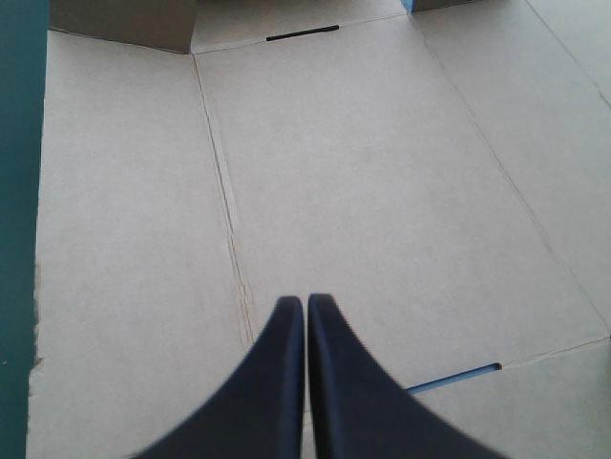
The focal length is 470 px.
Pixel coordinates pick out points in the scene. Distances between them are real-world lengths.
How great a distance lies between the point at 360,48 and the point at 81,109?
0.866 ft

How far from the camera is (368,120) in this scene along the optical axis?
416 mm

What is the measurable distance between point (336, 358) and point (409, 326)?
24.9 cm

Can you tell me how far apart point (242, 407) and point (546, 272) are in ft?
1.07

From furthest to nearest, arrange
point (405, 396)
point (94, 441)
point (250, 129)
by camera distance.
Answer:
point (250, 129) → point (94, 441) → point (405, 396)

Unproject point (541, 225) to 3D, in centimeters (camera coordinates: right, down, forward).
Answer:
(18.1, 1.5, 36.0)

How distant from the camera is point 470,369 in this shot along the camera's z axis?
0.999ft

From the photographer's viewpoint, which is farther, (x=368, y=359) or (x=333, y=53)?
(x=333, y=53)

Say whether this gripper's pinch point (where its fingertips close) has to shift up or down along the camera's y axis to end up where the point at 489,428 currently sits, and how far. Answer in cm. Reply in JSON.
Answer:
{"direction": "down", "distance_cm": 10.2}

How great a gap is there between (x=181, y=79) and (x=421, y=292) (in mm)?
284

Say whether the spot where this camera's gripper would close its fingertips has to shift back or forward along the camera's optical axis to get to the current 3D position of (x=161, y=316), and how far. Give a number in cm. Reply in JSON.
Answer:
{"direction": "forward", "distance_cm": 19.8}

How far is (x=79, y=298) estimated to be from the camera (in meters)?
0.32

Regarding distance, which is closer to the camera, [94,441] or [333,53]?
[94,441]

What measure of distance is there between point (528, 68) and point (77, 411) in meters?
0.46

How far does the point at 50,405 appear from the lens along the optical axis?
28.9 cm

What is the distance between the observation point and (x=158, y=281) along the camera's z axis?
0.33 metres

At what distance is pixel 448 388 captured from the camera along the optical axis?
29.8 centimetres

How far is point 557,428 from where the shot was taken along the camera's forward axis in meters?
0.29

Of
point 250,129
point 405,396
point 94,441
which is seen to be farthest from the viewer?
point 250,129

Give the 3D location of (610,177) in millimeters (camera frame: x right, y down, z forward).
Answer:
(247, -23, 382)

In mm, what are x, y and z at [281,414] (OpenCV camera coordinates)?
(-3, 30, 68)

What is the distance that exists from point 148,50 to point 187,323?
27.8cm

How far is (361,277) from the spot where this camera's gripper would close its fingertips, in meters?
0.22

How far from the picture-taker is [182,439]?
63 mm

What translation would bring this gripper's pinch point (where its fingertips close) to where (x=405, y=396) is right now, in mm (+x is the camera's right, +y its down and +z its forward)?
(14, -2, -47)

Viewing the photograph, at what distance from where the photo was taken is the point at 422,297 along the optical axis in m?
0.33

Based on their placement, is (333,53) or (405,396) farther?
(333,53)
